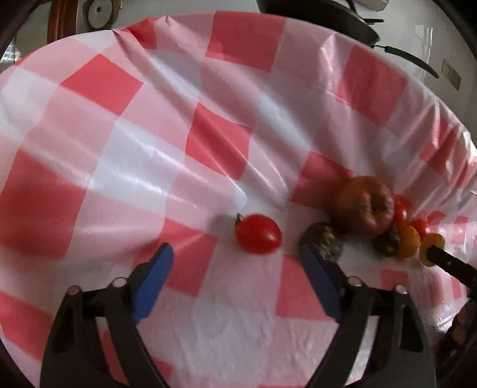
[request] Which way, right or left in the camera view, would the cherry tomato at (257, 233) need to slide to close the horizontal gap with the apple at (363, 206)?
(A) left (B) right
[reply] B
[request] Listing the cherry tomato at (257, 233) and the apple at (363, 206) by position from left to right, someone accidentally reversed the order. Which ended up last, the apple at (363, 206) or the cherry tomato at (257, 233)?
(A) the cherry tomato (B) the apple
[reply] A
[request] To look directly at the dark fruit at (320, 235), should a person sharing the camera's viewpoint turn left or right?
(A) left (B) right
[reply] B
